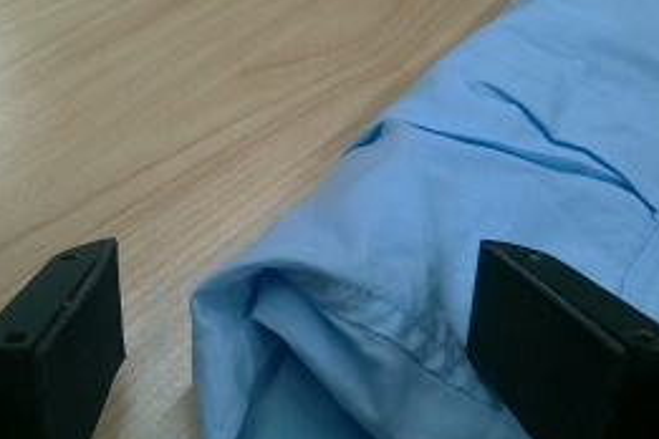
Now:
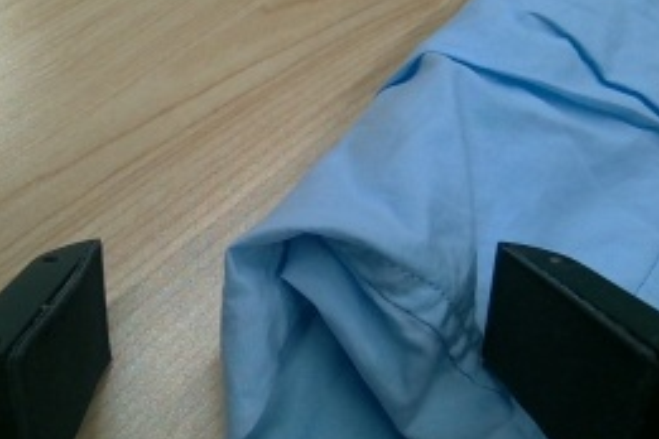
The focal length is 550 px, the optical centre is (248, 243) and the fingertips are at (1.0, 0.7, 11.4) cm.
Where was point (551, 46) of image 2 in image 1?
[502, 110]
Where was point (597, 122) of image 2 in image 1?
[547, 175]
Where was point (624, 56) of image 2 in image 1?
[569, 118]
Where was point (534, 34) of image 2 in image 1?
[485, 100]
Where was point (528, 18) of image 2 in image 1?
[480, 87]
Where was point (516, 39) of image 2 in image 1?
[469, 105]
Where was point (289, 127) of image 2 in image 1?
[263, 182]
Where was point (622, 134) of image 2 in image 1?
[573, 185]
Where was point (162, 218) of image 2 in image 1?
[145, 266]
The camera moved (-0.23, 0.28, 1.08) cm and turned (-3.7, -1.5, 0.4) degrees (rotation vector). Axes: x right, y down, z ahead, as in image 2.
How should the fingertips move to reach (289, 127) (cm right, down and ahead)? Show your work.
Same point in image 1: (263, 182)
Lens distortion: small
With the camera's turn undone = (263, 182) rotated by (3.7, 1.5, -0.4) degrees = (277, 145)
Parallax in y = 145 - 127 = 18 px
Pixels from centre = 145 - 243 = -98 px
Depth = (focal length × move down - pixels from centre × move ahead) / parallax = (550 × 0.28 - (-98) × 1.08) / 18 = (154 - (-105.84)) / 18 = 259.84 / 18 = 14.4 cm
Right of the camera = (x - centre x) × depth / focal length = (289 - 248) × 14.4 / 550 = 1.1 cm
Down from the camera = (y - centre y) × depth / focal length = (127 - 243) × 14.4 / 550 = -3.0 cm
Offset = (right, down, depth) - fingertips = (1.1, -3.0, 14.4) - (1.0, 0.7, 11.4) = (0.1, -3.7, 3.0) cm
Would the fingertips close on that exact spot? no
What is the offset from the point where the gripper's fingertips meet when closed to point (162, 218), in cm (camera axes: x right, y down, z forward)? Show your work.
Same point in image 1: (145, 266)
Lens distortion: small
With the camera's turn undone = (145, 266) rotated by (3.7, 1.5, -0.4) degrees = (160, 231)
Parallax in y = 231 - 218 = 13 px
Pixels from centre = 231 - 243 = -12 px
Depth = (focal length × move down - pixels from centre × move ahead) / parallax = (550 × 0.28 - (-12) × 1.08) / 13 = (154 - (-12.96)) / 13 = 166.96 / 13 = 12.8 cm
Right of the camera = (x - centre x) × depth / focal length = (162 - 248) × 12.8 / 550 = -2.0 cm
Down from the camera = (y - centre y) × depth / focal length = (218 - 243) × 12.8 / 550 = -0.6 cm
Offset = (right, down, depth) - fingertips = (-2.0, -0.6, 12.8) - (1.0, 0.7, 11.4) = (-3.0, -1.3, 1.4) cm
Would the fingertips close on that exact spot? no
